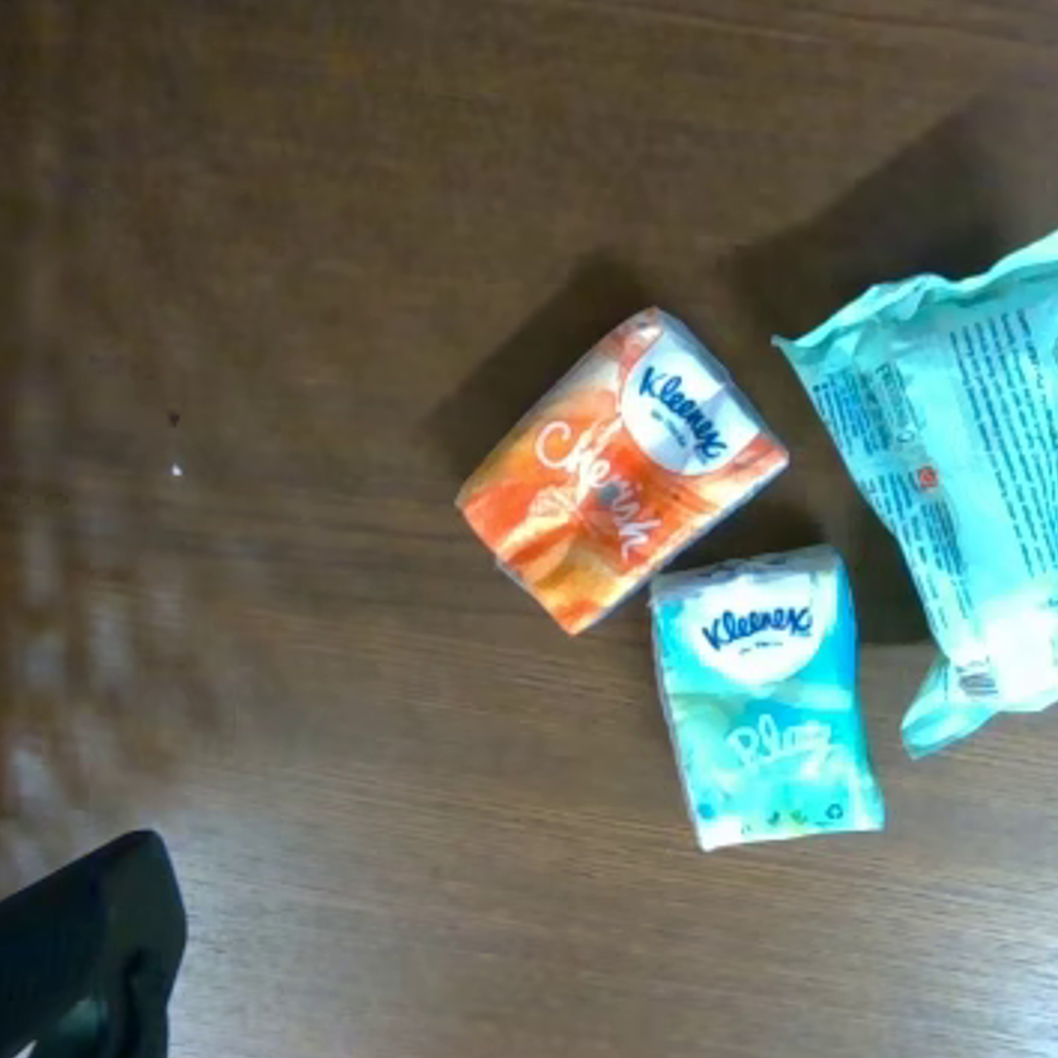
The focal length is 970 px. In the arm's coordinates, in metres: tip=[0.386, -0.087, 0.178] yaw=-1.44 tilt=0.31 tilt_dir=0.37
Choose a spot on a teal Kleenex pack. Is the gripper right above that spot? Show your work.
Teal Kleenex pack: pixel (754, 620)
Going straight down, the gripper lands at: (710, 569)
Error right in the image ≈ 0.011 m
Error up in the image ≈ -0.013 m
Image right, in the arm's axes = (cos(yaw), sin(yaw)) = (cos(-1.44), sin(-1.44)) = (0.130, -0.991)
Image up, in the arm's axes = (-sin(yaw), cos(yaw)) = (0.991, 0.130)
Move = error right · image right + error up · image up = 0.011 · (0.130, -0.991) + (-0.013) · (0.991, 0.130) = (-0.011, -0.013) m
New position = tip + move = (0.386, -0.087) + (-0.011, -0.013) = (0.375, -0.100) m
Distance to move = √((-0.011)² + (-0.013)²) = 0.017 m
Lined up (within 0.02 m)? 0.017 < 0.02, so yes
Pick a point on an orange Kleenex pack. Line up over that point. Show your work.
Orange Kleenex pack: pixel (641, 449)
Going straight down, the gripper lands at: (710, 569)
Error right in the image ≈ -0.018 m
Error up in the image ≈ 0.031 m
Image right, in the arm's axes = (cos(yaw), sin(yaw)) = (cos(-1.44), sin(-1.44)) = (0.130, -0.991)
Image up, in the arm's axes = (-sin(yaw), cos(yaw)) = (0.991, 0.130)
Move = error right · image right + error up · image up = -0.018 · (0.130, -0.991) + 0.031 · (0.991, 0.130) = (0.028, 0.022) m
New position = tip + move = (0.386, -0.087) + (0.028, 0.022) = (0.414, -0.065) m
Distance to move = √(0.028² + 0.022²) = 0.036 m
Already lined up (within 0.02 m)? 0.036 ≥ 0.02, so no
